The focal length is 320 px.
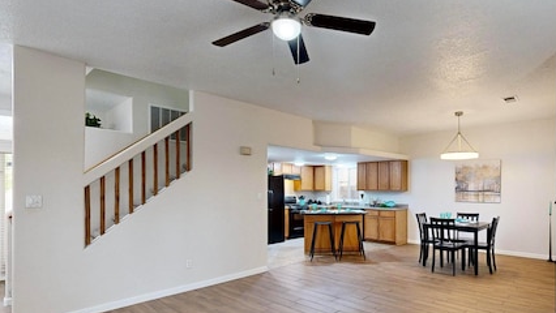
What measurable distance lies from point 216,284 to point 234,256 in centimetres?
50

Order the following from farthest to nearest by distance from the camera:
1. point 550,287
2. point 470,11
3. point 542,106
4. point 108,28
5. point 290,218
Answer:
point 290,218 > point 542,106 > point 550,287 > point 108,28 > point 470,11

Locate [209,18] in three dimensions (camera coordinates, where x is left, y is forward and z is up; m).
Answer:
(0.52, 2.83, 1.09)

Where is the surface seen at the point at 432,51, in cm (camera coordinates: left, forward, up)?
(-154, 311, 103)

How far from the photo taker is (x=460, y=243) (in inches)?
189

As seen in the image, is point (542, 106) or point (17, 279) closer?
point (17, 279)

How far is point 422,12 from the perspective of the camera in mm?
2470

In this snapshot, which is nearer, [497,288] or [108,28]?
[108,28]

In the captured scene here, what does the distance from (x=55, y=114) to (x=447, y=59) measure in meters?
4.10

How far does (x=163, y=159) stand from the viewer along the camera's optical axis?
4596 millimetres

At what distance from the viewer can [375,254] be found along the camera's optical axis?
248 inches

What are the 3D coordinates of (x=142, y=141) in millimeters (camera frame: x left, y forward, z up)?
(1628, 4328, 158)

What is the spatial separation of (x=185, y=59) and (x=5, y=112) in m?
3.56

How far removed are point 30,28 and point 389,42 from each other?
3.11 meters

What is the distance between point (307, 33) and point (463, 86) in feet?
8.07

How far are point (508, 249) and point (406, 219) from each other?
235 centimetres

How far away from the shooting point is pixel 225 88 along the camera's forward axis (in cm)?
459

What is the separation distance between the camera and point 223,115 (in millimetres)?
5032

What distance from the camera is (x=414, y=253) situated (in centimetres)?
626

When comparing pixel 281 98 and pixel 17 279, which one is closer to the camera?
pixel 17 279

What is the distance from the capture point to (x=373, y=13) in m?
2.55

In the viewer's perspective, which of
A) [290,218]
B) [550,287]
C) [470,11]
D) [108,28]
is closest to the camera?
[470,11]

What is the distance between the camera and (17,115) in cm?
356
